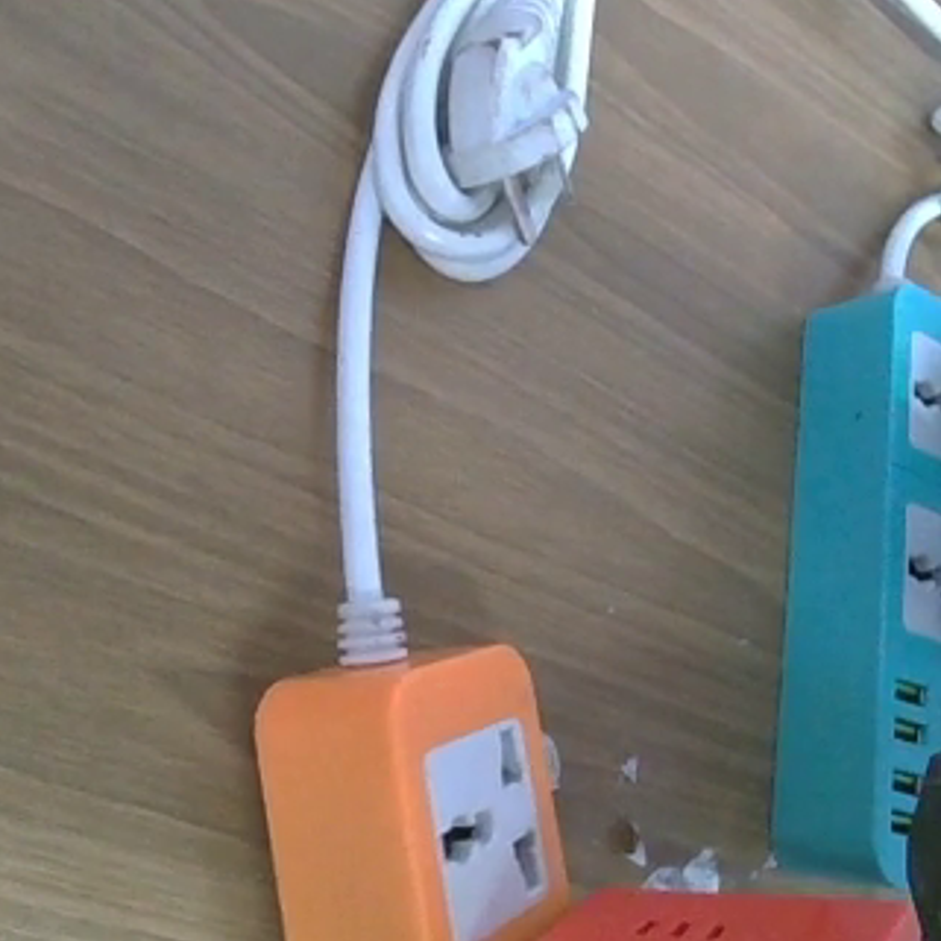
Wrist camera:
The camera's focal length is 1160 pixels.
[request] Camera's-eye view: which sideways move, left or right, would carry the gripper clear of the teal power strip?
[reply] Left.
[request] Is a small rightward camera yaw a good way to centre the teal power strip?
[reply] Yes.
